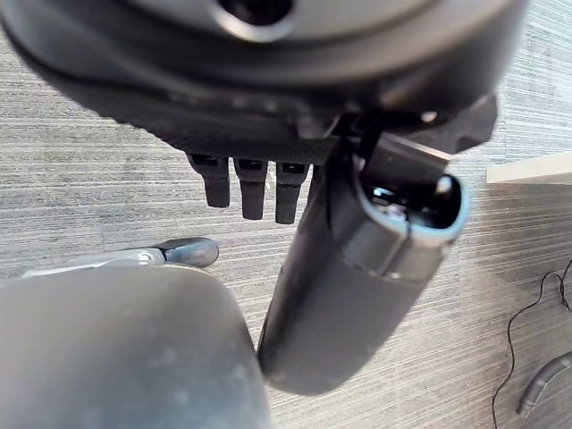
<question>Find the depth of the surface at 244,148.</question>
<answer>About 0.076 meters.</answer>
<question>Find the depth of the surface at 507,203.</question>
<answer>About 0.903 meters.</answer>
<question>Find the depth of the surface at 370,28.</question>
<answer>About 0.040 meters.</answer>
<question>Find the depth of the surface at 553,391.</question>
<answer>About 0.951 meters.</answer>
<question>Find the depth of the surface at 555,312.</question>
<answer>About 0.971 meters.</answer>
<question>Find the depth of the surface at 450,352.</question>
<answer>About 0.799 meters.</answer>
